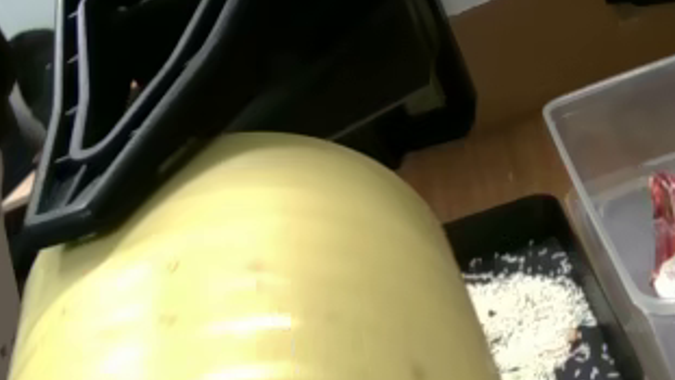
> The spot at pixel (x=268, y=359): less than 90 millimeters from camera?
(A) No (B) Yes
B
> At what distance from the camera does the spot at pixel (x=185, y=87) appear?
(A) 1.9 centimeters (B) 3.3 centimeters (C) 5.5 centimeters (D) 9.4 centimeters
D
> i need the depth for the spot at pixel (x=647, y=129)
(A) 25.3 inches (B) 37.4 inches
A
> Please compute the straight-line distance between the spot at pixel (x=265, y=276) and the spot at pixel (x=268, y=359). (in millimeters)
11 millimeters
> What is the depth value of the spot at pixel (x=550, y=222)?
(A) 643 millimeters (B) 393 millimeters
A
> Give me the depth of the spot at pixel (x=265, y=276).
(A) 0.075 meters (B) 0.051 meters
A
